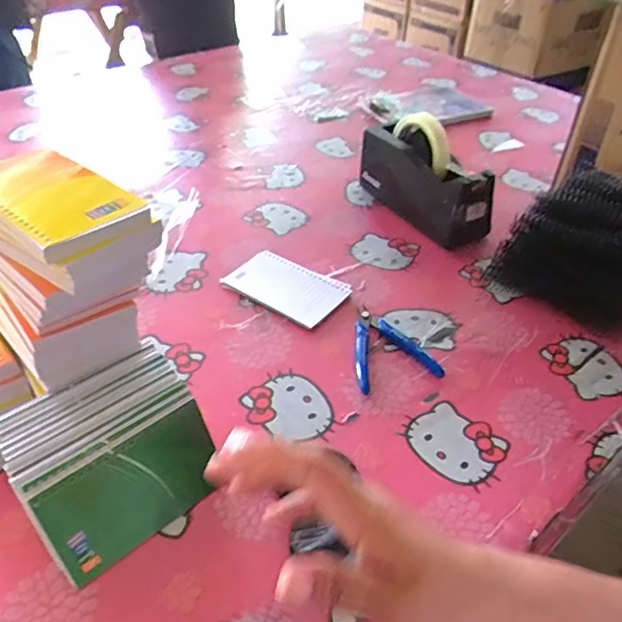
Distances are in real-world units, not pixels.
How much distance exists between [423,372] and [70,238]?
0.35 metres

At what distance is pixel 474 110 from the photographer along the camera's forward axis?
3.479 feet

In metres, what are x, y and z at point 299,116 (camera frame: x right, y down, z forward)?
(-0.022, -0.368, 1.054)

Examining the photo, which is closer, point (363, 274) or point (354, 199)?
point (363, 274)

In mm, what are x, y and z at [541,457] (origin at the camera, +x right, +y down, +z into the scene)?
(201, 128, 486)

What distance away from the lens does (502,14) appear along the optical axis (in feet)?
6.26

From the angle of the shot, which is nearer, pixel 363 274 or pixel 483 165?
pixel 363 274

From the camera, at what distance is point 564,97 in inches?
45.67

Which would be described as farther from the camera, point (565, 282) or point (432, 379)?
point (565, 282)

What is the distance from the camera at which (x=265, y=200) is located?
80.0 cm

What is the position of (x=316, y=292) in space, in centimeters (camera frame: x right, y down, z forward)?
(0.6, -2.1, 63.0)

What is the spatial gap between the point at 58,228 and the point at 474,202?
491mm

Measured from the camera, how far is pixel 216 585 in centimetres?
39.7

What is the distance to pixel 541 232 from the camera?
0.64 metres

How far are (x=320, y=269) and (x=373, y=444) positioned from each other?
0.25 m

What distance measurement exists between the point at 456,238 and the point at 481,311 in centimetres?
12.0

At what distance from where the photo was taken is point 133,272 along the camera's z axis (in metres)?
0.42

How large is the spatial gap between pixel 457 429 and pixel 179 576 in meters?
0.26

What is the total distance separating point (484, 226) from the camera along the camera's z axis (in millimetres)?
704

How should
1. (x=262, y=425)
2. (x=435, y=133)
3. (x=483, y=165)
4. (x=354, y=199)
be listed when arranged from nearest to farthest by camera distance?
(x=262, y=425)
(x=435, y=133)
(x=354, y=199)
(x=483, y=165)

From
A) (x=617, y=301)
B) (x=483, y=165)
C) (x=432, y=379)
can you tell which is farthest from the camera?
(x=483, y=165)

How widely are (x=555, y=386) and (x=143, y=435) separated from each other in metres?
0.39

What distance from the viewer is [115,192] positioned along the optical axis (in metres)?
0.40
